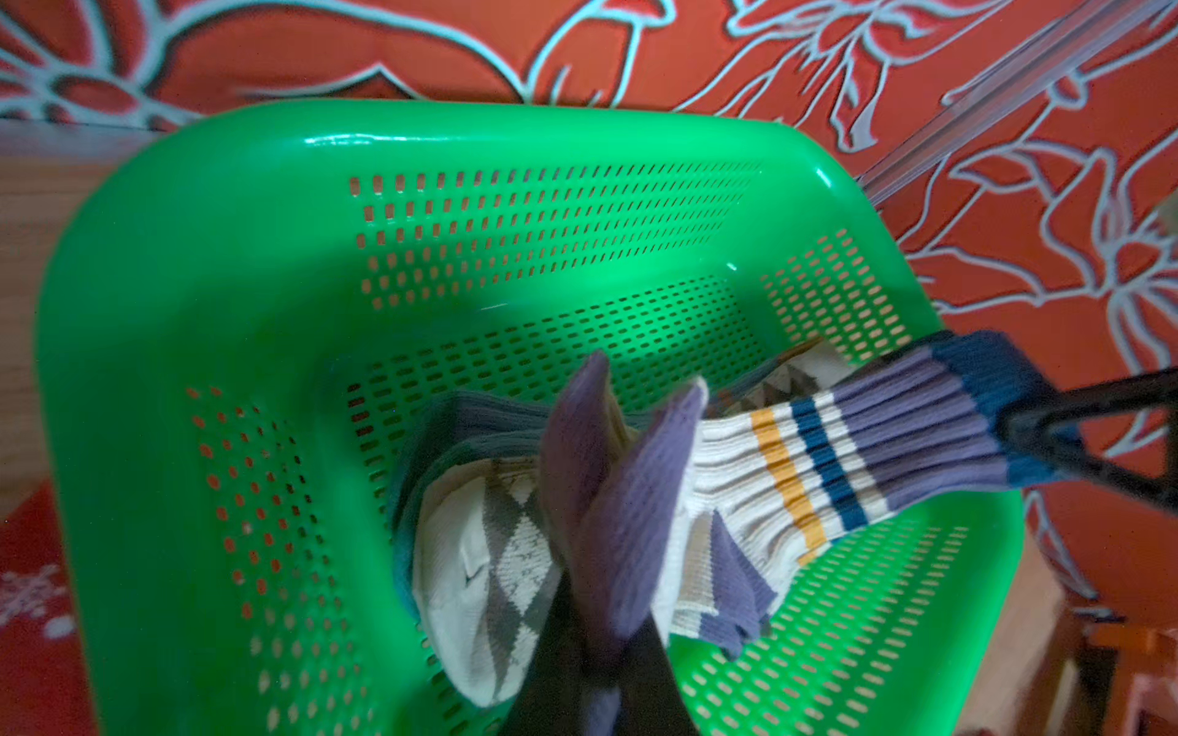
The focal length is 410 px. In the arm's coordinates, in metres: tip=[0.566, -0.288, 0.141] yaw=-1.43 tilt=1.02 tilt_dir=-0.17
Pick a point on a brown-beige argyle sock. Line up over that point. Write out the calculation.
Brown-beige argyle sock: pixel (503, 574)
Where the gripper would land: (507, 587)
Gap right in the picture ≈ -0.002 m
Gap up in the picture ≈ 0.004 m
Picture right, in the arm's axes = (cos(yaw), sin(yaw)) = (cos(-1.43), sin(-1.43)) = (0.140, -0.990)
Picture up, in the arm's axes = (-sin(yaw), cos(yaw)) = (0.990, 0.140)
Move = gap right × picture right + gap up × picture up = -0.002 × (0.140, -0.990) + 0.004 × (0.990, 0.140) = (0.004, 0.003) m
New position = tip + move = (0.566, -0.288) + (0.004, 0.003) = (0.570, -0.285) m
Length of the move = √(0.004² + 0.003²) = 0.005 m
Lined up before the move (within 0.02 m)? 0.005 < 0.02, so yes
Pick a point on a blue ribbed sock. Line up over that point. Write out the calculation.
Blue ribbed sock: pixel (464, 427)
Where the gripper would land: (507, 587)
Gap right in the picture ≈ -0.021 m
Gap up in the picture ≈ 0.061 m
Picture right, in the arm's axes = (cos(yaw), sin(yaw)) = (cos(-1.43), sin(-1.43)) = (0.140, -0.990)
Picture up, in the arm's axes = (-sin(yaw), cos(yaw)) = (0.990, 0.140)
Move = gap right × picture right + gap up × picture up = -0.021 × (0.140, -0.990) + 0.061 × (0.990, 0.140) = (0.057, 0.029) m
New position = tip + move = (0.566, -0.288) + (0.057, 0.029) = (0.623, -0.259) m
Length of the move = √(0.057² + 0.029²) = 0.064 m
Lined up before the move (within 0.02 m)? 0.064 ≥ 0.02, so no
